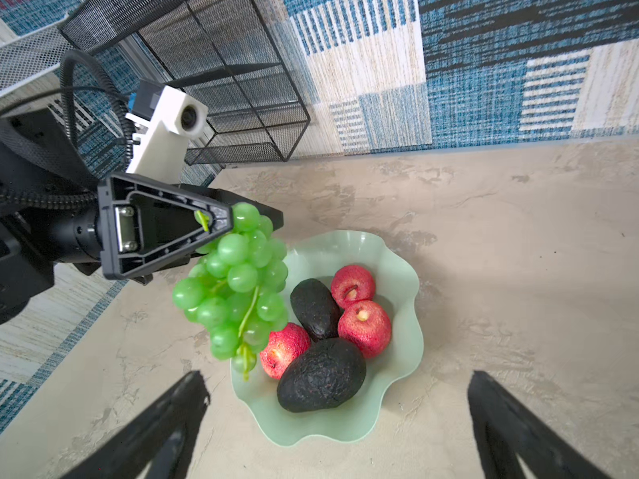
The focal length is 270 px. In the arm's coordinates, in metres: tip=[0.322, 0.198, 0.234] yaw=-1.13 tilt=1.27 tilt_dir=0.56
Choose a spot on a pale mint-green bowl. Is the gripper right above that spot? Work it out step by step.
Pale mint-green bowl: at (407, 344)
Spot straight below the gripper: (421, 469)
Error right in the picture ≈ 0.013 m (measured parallel to the ground, though from here the point appears left of the landing spot)
Error up in the picture ≈ 0.081 m
Picture right, in the arm's axes = (cos(yaw), sin(yaw)) = (cos(-1.13), sin(-1.13)) = (0.427, -0.904)
Picture up, in the arm's axes = (-sin(yaw), cos(yaw)) = (0.904, 0.427)
Move = error right · picture right + error up · picture up = 0.013 · (0.427, -0.904) + 0.081 · (0.904, 0.427) = (0.079, 0.023) m
Target = tip + move = (0.322, 0.198) + (0.079, 0.023) = (0.401, 0.221) m
Length of the move = √(0.079² + 0.023²) = 0.082 m
Lined up (within 0.02 m)? 0.082 ≥ 0.02, so no
